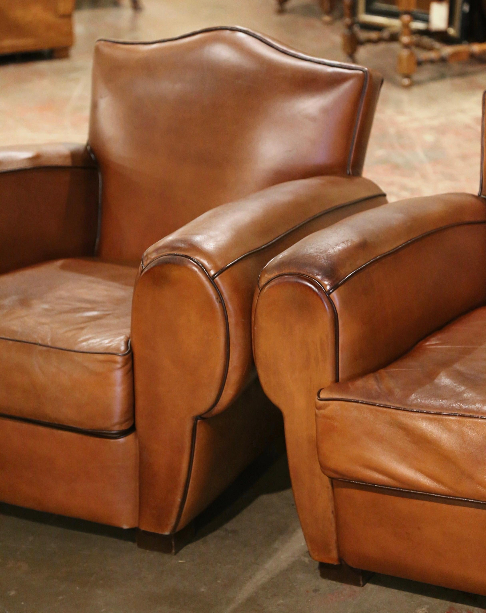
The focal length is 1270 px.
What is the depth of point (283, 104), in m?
2.496
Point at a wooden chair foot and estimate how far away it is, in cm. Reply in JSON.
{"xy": [165, 540], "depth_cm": 227.9}
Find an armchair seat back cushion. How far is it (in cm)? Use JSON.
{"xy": [214, 128], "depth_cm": 257.1}
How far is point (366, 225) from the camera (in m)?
2.109
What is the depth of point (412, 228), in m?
2.155
